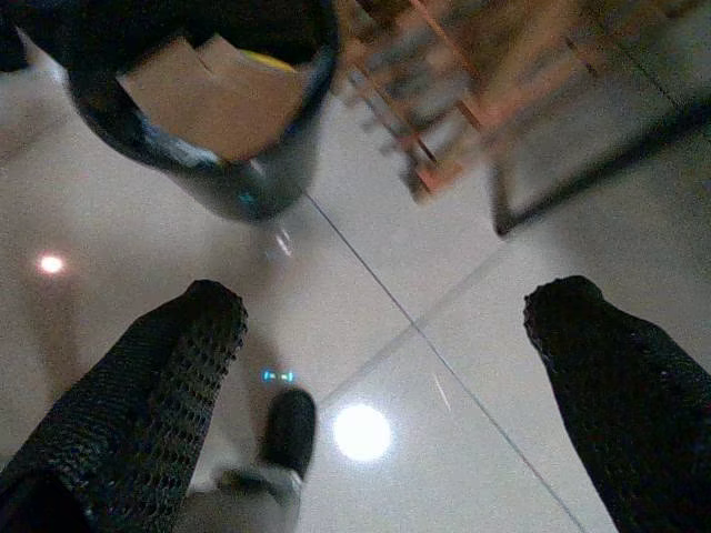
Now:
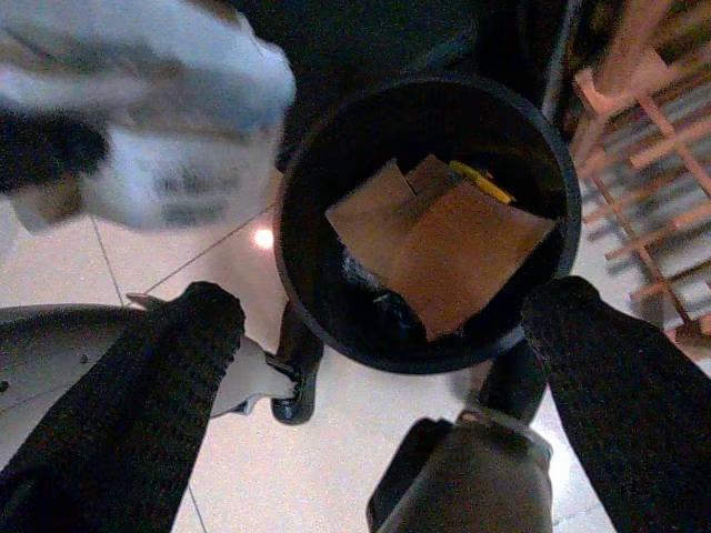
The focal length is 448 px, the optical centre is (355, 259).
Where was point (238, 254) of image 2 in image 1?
[38, 170]
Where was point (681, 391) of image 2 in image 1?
on the gripper
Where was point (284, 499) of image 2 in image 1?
hidden
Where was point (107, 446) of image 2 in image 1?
on the gripper
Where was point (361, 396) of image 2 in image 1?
hidden
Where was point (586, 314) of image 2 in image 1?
on the gripper
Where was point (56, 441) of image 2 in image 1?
on the gripper
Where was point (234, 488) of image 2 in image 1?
hidden
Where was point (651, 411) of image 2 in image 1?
on the gripper
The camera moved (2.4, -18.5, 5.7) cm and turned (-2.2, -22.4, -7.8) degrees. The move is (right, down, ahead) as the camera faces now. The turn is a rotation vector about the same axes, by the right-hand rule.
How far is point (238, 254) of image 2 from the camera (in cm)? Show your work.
In image 1: (38, 170)
Lens distortion: small
With the camera's turn undone = (38, 170) rotated by (2.2, 22.4, 7.8) degrees = (263, 142)
Parallax in y = 142 - 254 = -112 px
Pixels from centre = 142 - 259 = -117 px
Depth = (focal length * move down - pixels from centre * move ahead) / parallax = (448 * (-18.5) - (-117) * 5.7) / (-112) = (-8288 - (-666.9)) / (-112) = -7621.1 / (-112) = 68.0 cm
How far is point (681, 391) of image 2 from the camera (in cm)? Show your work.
In image 1: it moves with the camera, so can't triangulate
Estimated depth ~ 6.3 cm
